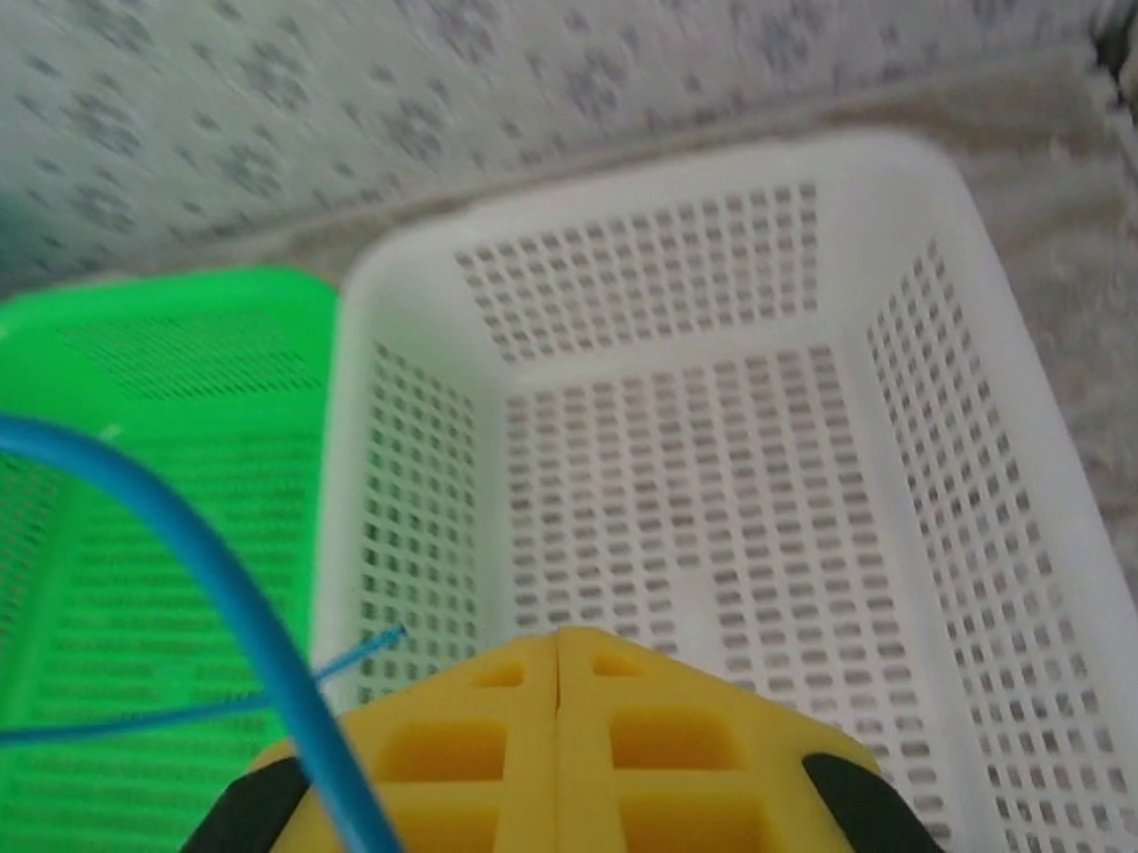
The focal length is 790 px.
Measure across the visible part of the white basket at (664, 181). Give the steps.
True size ~ 27.0 cm
Edge pixels: (321, 491), (1090, 491)
Apparent size = 1090 - 321 = 769 px
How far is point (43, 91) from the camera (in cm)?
44.3
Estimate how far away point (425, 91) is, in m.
0.464
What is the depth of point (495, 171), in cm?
52.2
